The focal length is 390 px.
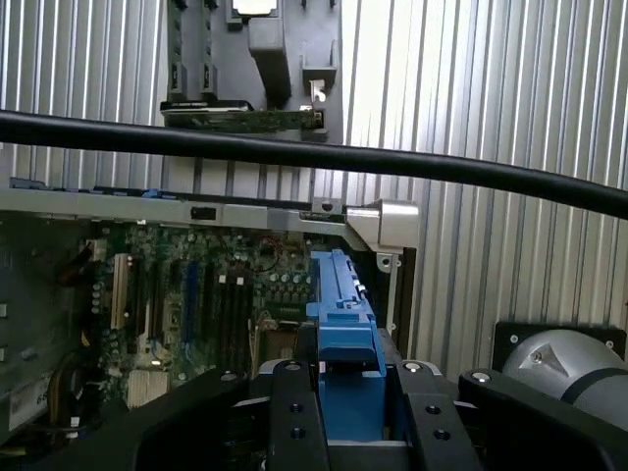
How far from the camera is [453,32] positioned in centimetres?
46.4

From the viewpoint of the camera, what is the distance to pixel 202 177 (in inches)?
18.17

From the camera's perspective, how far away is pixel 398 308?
306 mm

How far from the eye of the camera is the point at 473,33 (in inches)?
18.30

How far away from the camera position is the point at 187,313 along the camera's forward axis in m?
0.450

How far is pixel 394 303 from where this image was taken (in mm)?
306

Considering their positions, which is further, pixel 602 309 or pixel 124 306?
pixel 602 309

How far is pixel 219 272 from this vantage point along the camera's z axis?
17.83 inches

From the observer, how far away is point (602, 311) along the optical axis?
1.579 ft

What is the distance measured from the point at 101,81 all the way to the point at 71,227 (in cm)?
18.0

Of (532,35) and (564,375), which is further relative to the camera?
(532,35)

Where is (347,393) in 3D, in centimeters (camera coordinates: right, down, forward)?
(1.0, 4.6, 11.6)

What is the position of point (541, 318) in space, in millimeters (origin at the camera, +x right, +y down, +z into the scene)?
(288, 100, 484)

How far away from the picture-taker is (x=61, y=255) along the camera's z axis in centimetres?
40.1

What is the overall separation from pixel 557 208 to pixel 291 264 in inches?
13.27

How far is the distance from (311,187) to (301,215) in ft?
0.511

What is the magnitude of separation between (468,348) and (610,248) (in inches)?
8.61

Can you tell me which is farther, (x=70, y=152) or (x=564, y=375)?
(x=70, y=152)

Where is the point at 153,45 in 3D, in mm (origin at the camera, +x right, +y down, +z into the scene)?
(-191, -232, 457)

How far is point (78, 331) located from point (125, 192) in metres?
0.168

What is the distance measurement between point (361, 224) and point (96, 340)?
0.340m
